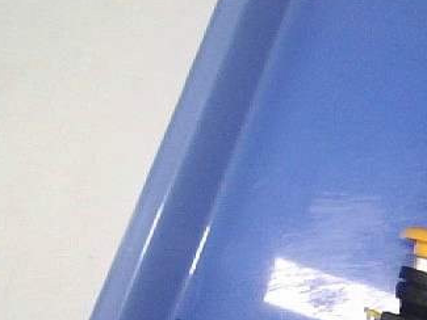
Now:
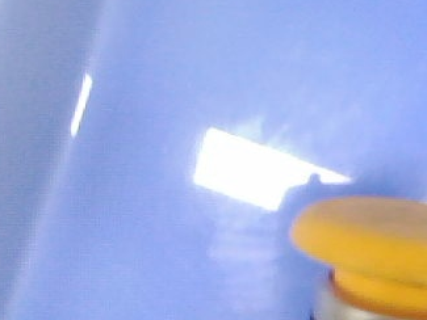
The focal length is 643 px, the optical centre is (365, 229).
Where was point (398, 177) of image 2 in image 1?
[415, 165]
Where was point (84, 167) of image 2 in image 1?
[241, 166]
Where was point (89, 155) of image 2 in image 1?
[244, 159]
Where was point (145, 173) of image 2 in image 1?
[273, 168]
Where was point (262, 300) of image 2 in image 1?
[338, 238]
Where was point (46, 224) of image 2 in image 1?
[220, 197]
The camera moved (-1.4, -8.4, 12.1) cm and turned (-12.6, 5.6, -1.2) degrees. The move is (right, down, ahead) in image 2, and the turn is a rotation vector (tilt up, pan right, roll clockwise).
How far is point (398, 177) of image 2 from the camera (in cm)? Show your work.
Match in image 1: (415, 165)
Lens distortion: small
Without the rotation = (415, 165) rotated by (12.6, -5.6, 1.2) degrees = (356, 17)
Disparity in y = 17 - 177 = -160 px
Pixels from centre = 17 - 229 = -212 px
Depth = (focal length * move down - pixels from centre * move ahead) / disparity = (643 * (-8.4) - (-212) * 12.1) / (-160) = (-5401.2 - (-2565.2)) / (-160) = -2836 / (-160) = 17.7 cm
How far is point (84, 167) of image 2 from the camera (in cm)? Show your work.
Match in image 1: (241, 166)
Lens distortion: small
Without the rotation = (241, 166) rotated by (12.6, -5.6, 1.2) degrees = (169, 10)
Disparity in y = 10 - 167 = -157 px
Pixels from centre = 10 - 229 = -219 px
Depth = (focal length * move down - pixels from centre * move ahead) / disparity = (643 * (-8.4) - (-219) * 12.1) / (-157) = (-5401.2 - (-2649.9)) / (-157) = -2751.3 / (-157) = 17.5 cm
